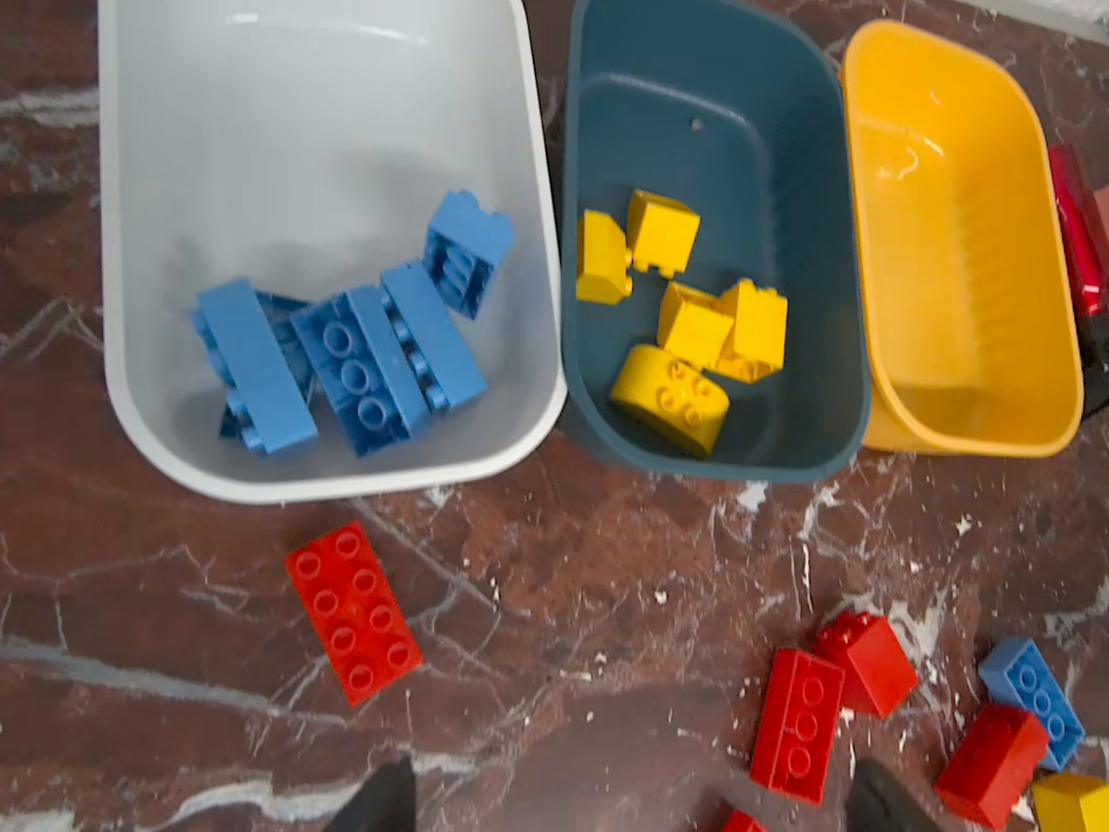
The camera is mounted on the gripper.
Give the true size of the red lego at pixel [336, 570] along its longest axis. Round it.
The estimate for the length of the red lego at pixel [336, 570] is 6 centimetres.
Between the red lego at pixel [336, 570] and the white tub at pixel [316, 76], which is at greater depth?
Of the two, the red lego at pixel [336, 570] and the white tub at pixel [316, 76], the farther is the white tub.
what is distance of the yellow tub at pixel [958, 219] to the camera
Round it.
The yellow tub at pixel [958, 219] sits 47 centimetres from the camera.
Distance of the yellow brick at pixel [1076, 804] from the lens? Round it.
The distance from the camera to the yellow brick at pixel [1076, 804] is 38 centimetres.
